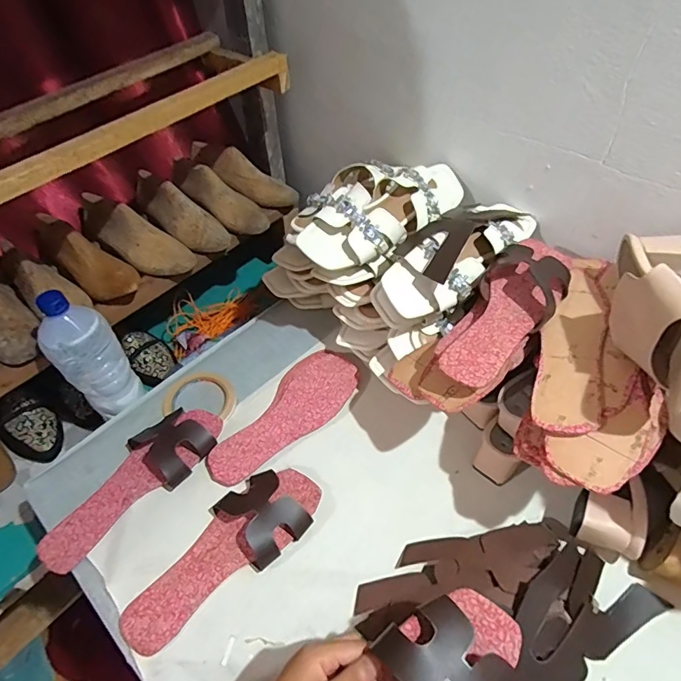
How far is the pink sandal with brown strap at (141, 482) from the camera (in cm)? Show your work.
Edge pixels: (41, 562), (215, 415)
Physical size ≈ 28.2 cm
Apparent size = √((215 - 41)² + (562 - 415)²) = 228 px
Focal length ≈ 460 px
Distance = focal length × physical size / apparent size = 460 × 28.2 / 228 = 56.9 cm
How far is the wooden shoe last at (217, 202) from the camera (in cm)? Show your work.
Edge pixels: (175, 164), (263, 232)
Physical size ≈ 19.7 cm
Apparent size = √((263 - 175)² + (232 - 164)²) = 111 px
Distance = focal length × physical size / apparent size = 460 × 19.7 / 111 = 81.6 cm
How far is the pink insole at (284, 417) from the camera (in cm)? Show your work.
Edge pixels: (220, 484), (346, 358)
Physical size ≈ 24.4 cm
Apparent size = √((346 - 220)² + (484 - 358)²) = 178 px
Distance = focal length × physical size / apparent size = 460 × 24.4 / 178 = 63.1 cm
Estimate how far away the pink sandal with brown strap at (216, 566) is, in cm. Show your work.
Edge pixels: (121, 634), (311, 480)
Physical size ≈ 27.2 cm
Apparent size = √((311 - 121)² + (634 - 480)²) = 245 px
Distance = focal length × physical size / apparent size = 460 × 27.2 / 245 = 51.1 cm
